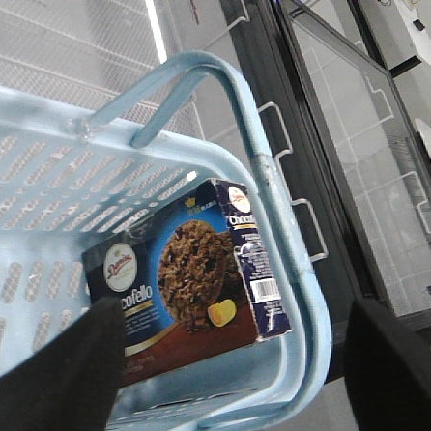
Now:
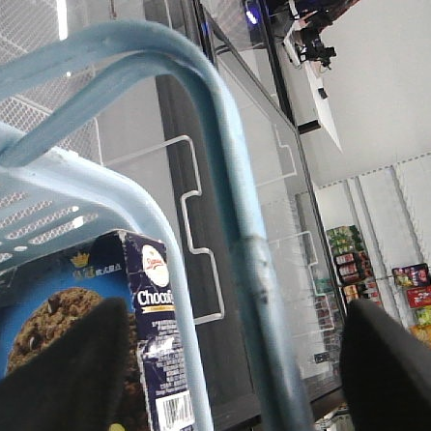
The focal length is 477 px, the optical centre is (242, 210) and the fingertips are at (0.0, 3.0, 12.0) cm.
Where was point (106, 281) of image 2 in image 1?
[209, 213]
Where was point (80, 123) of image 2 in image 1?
[175, 111]
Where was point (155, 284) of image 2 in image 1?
[240, 211]
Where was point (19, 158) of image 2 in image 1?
[143, 141]
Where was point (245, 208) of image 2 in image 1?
[255, 140]
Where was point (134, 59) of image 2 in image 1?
[194, 70]
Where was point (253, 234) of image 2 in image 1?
[260, 152]
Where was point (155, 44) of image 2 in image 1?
[201, 61]
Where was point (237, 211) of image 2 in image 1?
[251, 143]
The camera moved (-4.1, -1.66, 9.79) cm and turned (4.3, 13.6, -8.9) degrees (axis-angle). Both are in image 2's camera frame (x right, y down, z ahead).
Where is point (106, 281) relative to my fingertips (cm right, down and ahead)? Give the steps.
Match in image 1: (209, 213)
Lens distortion: small
Without the rotation = (209, 213) rotated by (-4.3, -13.6, 8.9) degrees = (88, 235)
Parallax in y = 235 − 281 = -46 px
Pixels from centre = 235 − 210 = 25 px
Depth = (focal length × move down − pixels from centre × move ahead) ÷ parallax = (477 × (-1.66) − 25 × 9.79) ÷ (-46) = (-791.82 − 244.75) ÷ (-46) = -1036.57 ÷ (-46) = 22.5 cm
Right of the camera = (x − centre x) × depth ÷ focal length = (106 − 242) × 22.5 ÷ 477 = -6.4 cm
Down from the camera = (y − centre y) × depth ÷ focal length = (281 − 210) × 22.5 ÷ 477 = 3.3 cm
From the fingertips = (right, down, depth) − fingertips = (-6.4, 3.3, 22.5) − (0.0, 3.0, 12.0) = (-6.4, 0.3, 10.5) cm
Between the fingers? no
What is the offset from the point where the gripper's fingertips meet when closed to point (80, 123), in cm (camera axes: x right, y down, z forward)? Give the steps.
Match in image 1: (175, 111)
Lens distortion: small, but the shift is too small to rely on once the turn is undone
Depth by eye ≈ 16.9 cm
Right of the camera = (x − centre x) × depth ÷ focal length = (80 − 242) × 16.9 ÷ 477 = -5.7 cm
Down from the camera = (y − centre y) × depth ÷ focal length = (123 − 210) × 16.9 ÷ 477 = -3.1 cm
From the fingertips = (right, down, depth) − fingertips = (-5.7, -3.1, 16.9) − (0.0, 3.0, 12.0) = (-5.7, -6.1, 4.9) cm
Between the fingers? no
